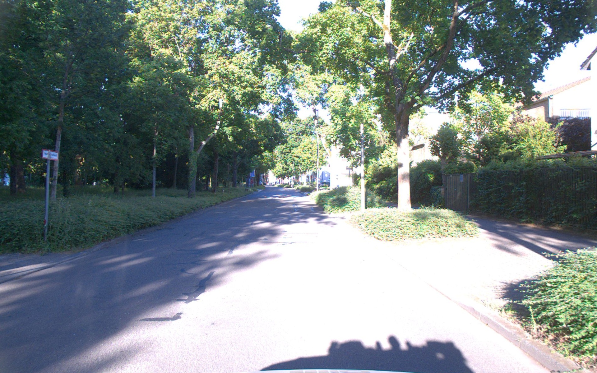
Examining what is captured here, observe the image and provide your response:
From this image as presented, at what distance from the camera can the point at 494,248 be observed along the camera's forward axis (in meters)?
11.2

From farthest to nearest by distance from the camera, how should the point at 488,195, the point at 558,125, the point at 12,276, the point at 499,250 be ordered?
the point at 558,125 → the point at 488,195 → the point at 499,250 → the point at 12,276

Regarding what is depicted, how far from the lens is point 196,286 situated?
775 cm

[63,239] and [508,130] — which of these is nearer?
[63,239]

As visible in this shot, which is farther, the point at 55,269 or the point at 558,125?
the point at 558,125

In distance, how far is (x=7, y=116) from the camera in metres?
15.6

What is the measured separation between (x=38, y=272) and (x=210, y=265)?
325cm

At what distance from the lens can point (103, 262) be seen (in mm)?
10476

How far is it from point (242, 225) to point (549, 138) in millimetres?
16506

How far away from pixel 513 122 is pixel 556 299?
26.0 m

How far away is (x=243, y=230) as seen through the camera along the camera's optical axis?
16.3 m

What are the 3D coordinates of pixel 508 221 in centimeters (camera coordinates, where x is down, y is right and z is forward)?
(121, 685, 1677)

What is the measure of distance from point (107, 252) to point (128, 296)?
5.49 metres

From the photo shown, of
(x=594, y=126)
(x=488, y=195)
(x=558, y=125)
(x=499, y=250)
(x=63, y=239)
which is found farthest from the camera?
(x=558, y=125)

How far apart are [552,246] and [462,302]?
5.60 metres

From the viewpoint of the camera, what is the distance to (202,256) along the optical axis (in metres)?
11.0

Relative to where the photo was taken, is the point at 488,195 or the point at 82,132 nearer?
the point at 488,195

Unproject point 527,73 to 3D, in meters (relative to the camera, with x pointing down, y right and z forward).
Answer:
(-2.64, 5.62, 12.59)

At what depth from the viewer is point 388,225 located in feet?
44.7

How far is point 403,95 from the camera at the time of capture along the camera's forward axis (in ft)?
52.9

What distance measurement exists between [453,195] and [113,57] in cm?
1593

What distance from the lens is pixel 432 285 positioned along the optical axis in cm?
788

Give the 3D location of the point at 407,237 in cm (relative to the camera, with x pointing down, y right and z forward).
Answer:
(132, 268, 1296)
